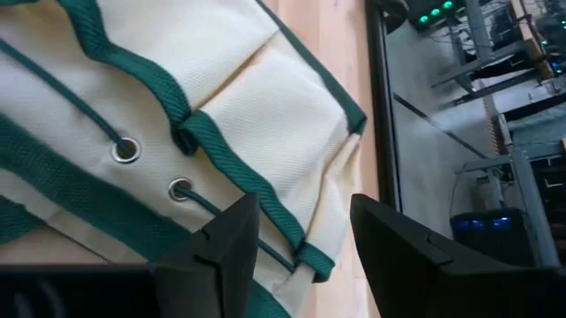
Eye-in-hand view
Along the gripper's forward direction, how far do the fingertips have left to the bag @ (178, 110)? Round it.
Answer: 1 cm ahead.
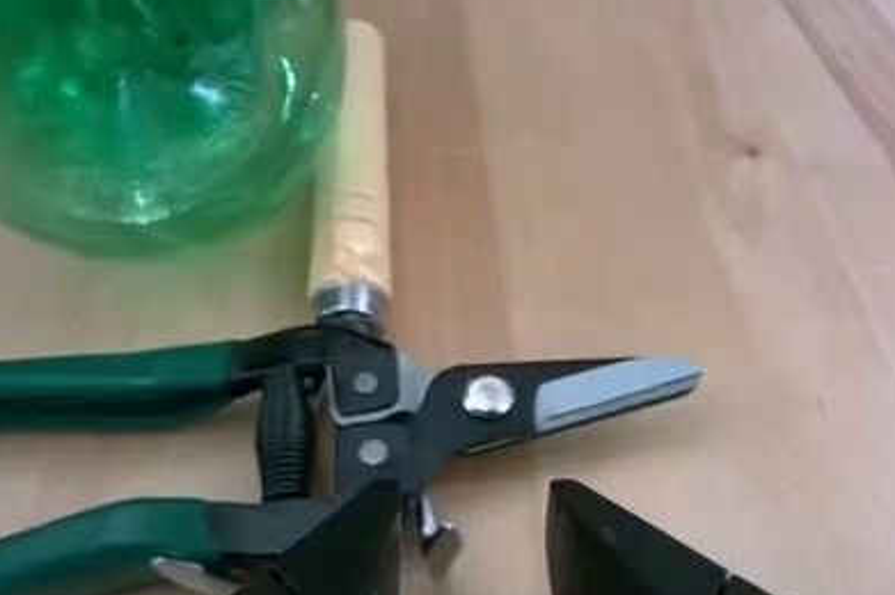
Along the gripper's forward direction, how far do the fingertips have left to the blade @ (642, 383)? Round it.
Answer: 3 cm ahead.
